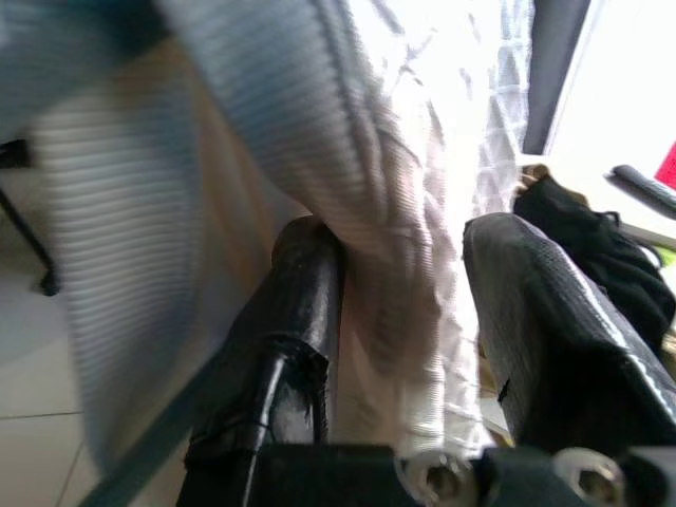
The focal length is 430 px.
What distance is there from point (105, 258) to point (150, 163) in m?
0.019

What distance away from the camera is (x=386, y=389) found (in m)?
0.100

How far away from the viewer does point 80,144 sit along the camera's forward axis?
2.64 inches

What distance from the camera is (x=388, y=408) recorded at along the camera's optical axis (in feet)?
0.331

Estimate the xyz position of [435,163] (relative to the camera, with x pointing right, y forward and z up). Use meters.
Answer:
(0.020, 0.086, 0.017)

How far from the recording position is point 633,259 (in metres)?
0.421

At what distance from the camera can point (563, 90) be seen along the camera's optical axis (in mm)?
1075

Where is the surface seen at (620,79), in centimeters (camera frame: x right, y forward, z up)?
(64.8, 96.1, 38.9)

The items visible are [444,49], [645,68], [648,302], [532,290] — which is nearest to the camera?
[532,290]

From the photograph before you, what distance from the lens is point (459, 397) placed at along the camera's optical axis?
0.119 m

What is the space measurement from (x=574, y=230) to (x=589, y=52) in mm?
781

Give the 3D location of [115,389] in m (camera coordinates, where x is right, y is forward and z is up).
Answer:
(-0.045, 0.084, -0.028)

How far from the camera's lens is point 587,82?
101.0cm

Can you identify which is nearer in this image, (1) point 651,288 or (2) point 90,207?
(2) point 90,207

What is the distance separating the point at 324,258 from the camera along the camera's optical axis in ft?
0.230

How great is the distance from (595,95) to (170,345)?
119.3 centimetres

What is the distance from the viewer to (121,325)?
0.080 m

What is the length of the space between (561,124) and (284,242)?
123.7 centimetres

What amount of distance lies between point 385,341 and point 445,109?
0.170 feet

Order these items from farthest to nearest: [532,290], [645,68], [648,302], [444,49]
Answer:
1. [645,68]
2. [648,302]
3. [444,49]
4. [532,290]

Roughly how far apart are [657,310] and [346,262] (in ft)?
1.511

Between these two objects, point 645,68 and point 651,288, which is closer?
point 651,288
